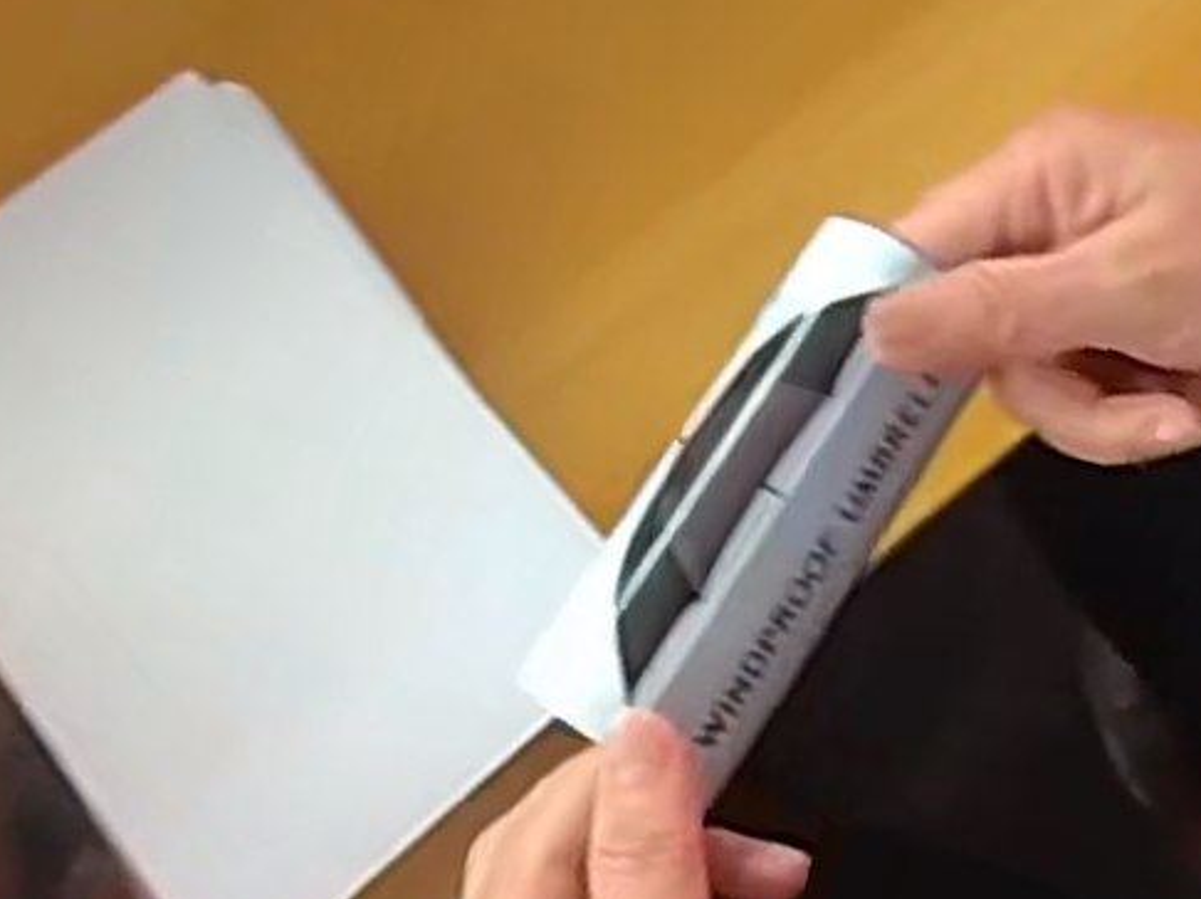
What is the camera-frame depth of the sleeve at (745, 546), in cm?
34.5
